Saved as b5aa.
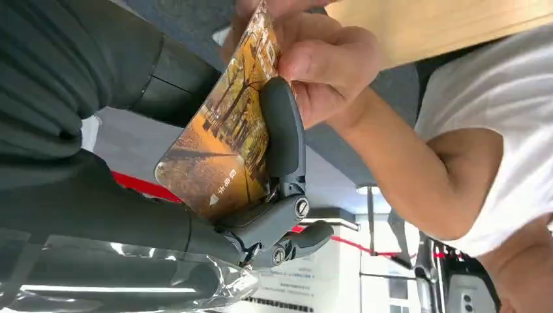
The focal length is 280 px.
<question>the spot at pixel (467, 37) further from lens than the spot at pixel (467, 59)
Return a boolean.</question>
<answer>False</answer>
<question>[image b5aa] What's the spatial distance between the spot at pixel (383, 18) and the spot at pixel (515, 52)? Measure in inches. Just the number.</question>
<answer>10</answer>
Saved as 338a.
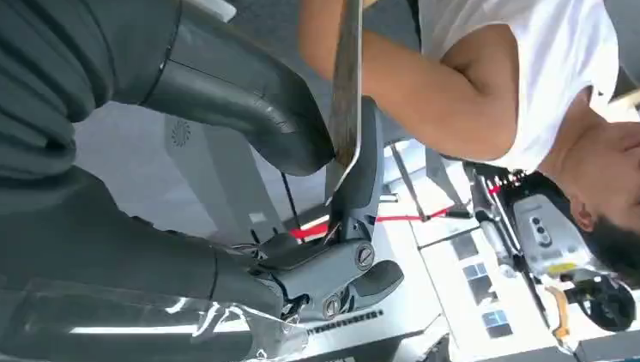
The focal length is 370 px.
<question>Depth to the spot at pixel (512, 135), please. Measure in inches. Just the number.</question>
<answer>22</answer>
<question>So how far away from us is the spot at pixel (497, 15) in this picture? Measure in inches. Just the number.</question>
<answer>22</answer>
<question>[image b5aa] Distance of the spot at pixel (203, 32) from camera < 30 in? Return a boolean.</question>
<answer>False</answer>
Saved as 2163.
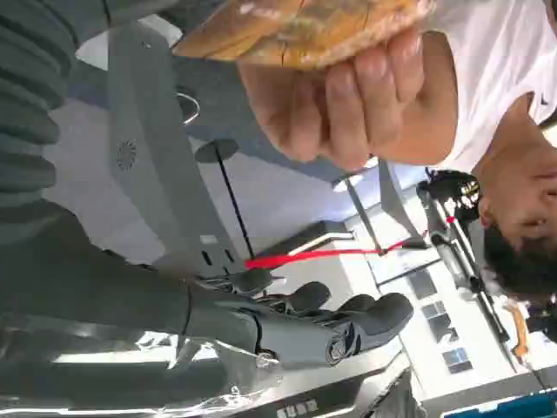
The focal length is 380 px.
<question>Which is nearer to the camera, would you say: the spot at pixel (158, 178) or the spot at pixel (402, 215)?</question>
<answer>spot at pixel (158, 178)</answer>
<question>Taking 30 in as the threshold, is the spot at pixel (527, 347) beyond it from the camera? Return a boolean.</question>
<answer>True</answer>
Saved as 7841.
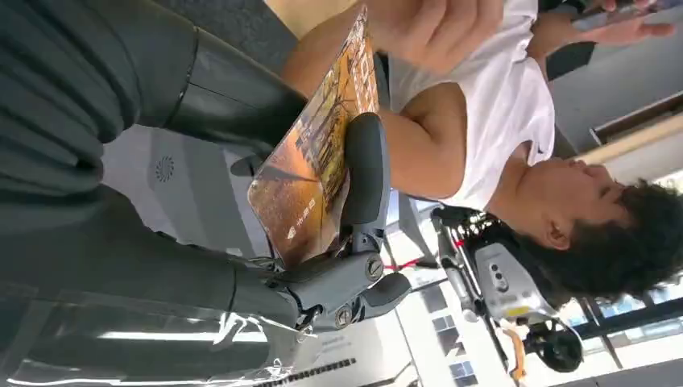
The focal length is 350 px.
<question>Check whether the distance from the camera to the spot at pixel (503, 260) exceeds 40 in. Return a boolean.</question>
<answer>True</answer>
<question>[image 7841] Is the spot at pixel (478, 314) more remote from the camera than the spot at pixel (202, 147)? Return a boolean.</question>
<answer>True</answer>
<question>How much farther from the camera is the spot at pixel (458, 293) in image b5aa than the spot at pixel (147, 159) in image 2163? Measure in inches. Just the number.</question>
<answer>8</answer>
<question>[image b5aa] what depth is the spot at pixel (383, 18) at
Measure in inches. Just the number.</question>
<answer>15</answer>
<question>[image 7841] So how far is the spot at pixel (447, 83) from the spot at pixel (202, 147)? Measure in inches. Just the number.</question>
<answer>37</answer>
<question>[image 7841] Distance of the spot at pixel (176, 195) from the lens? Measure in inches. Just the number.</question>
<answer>45</answer>
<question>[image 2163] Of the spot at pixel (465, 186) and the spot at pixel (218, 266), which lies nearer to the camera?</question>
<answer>spot at pixel (218, 266)</answer>
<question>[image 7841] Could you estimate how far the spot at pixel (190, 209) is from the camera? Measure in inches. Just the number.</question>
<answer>43</answer>
